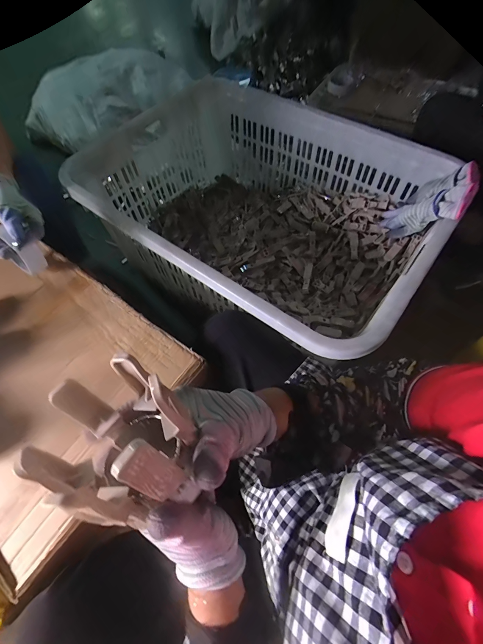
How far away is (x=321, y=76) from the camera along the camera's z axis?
4.299 ft

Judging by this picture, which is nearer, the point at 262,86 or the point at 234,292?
the point at 234,292

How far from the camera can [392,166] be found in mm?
771

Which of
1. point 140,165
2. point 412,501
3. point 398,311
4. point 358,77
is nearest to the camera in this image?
point 412,501

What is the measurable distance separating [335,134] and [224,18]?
1.426 metres

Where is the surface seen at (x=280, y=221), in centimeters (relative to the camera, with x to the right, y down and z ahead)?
(11.2, -29.1, 88.5)

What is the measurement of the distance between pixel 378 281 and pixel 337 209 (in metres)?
0.251

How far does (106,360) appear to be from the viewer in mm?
505

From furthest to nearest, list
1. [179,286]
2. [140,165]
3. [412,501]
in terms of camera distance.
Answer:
[140,165], [179,286], [412,501]

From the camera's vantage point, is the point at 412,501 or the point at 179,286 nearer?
the point at 412,501

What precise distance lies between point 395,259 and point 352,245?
0.380 ft

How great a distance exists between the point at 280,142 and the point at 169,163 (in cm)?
34.4

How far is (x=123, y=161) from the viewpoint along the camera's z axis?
0.830m

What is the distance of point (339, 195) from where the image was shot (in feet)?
2.950

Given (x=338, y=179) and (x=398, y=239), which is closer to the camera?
(x=398, y=239)

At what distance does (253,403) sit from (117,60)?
5.366ft

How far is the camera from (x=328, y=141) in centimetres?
80.1

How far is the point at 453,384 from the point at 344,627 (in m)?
0.204

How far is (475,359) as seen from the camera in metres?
0.778

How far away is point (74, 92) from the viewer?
1299mm

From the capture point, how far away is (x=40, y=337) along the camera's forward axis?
519 mm

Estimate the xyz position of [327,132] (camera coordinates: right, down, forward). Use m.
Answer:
(0.222, -0.486, 0.786)

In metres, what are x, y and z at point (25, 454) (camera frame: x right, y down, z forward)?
(-0.127, 0.078, 0.180)
